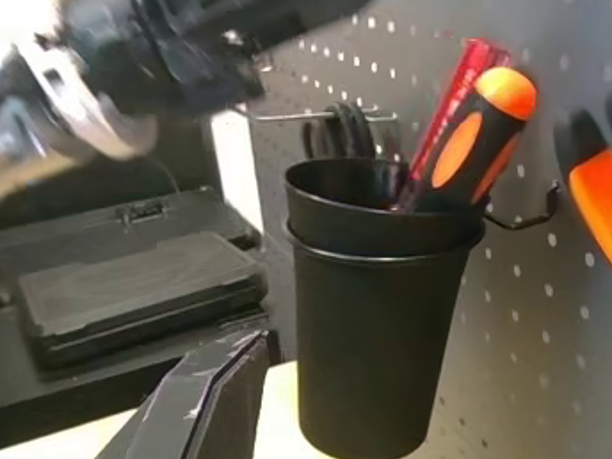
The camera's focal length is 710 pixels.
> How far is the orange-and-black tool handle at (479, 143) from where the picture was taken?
About 24.2 cm.
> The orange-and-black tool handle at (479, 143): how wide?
About 2.4 cm.
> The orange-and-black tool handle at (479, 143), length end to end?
About 5.3 cm.
